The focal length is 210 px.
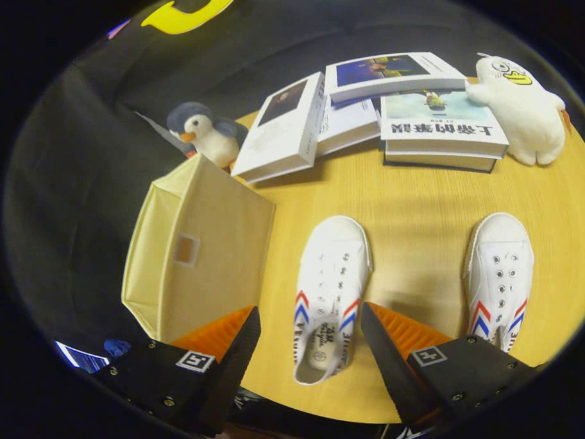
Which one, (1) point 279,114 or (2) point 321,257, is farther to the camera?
(1) point 279,114

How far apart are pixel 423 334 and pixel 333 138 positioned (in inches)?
11.70

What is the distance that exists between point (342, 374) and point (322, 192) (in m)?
0.313

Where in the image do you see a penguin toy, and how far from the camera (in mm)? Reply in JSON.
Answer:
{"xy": [206, 136], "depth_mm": 402}

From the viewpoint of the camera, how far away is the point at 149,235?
1.103 feet

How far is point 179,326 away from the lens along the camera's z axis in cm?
17.6

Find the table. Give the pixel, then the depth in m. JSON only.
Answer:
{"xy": [424, 197], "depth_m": 0.241}

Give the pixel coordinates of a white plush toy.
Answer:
[517, 110]

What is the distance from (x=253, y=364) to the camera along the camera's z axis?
264mm

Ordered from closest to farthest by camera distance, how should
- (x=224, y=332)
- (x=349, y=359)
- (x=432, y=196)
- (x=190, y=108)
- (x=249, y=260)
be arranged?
(x=224, y=332)
(x=349, y=359)
(x=432, y=196)
(x=249, y=260)
(x=190, y=108)

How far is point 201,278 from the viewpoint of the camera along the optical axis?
22.1cm

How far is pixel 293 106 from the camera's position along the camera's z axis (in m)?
0.337

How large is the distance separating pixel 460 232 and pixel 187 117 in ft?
1.682

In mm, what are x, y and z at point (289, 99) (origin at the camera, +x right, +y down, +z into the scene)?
(-11, -281, 364)

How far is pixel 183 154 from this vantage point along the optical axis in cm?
105.1

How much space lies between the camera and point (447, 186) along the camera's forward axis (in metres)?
0.227

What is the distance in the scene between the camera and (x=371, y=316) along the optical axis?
0.120 meters

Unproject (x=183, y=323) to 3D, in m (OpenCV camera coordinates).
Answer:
(-0.124, 0.130, 0.183)

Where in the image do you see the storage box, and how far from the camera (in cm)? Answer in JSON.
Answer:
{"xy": [200, 248], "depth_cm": 22.5}

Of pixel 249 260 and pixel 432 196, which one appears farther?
pixel 249 260

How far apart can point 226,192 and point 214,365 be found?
0.243 metres
